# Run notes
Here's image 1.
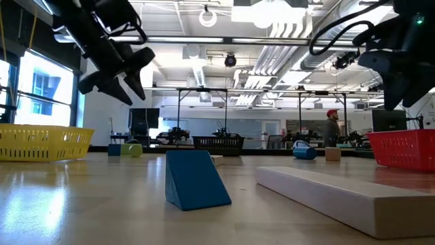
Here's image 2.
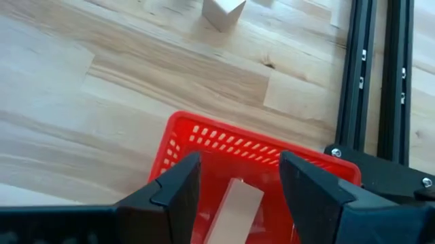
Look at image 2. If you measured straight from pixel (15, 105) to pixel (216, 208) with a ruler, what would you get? about 0.190 m
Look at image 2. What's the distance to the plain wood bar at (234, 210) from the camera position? about 0.182 m
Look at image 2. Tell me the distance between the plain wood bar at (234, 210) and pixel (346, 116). about 0.157 m
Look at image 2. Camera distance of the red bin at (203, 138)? about 0.182 m
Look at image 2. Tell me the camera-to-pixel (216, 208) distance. about 0.197 m
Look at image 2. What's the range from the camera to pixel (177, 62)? about 0.221 m
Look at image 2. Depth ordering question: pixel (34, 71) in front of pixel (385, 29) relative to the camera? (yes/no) yes
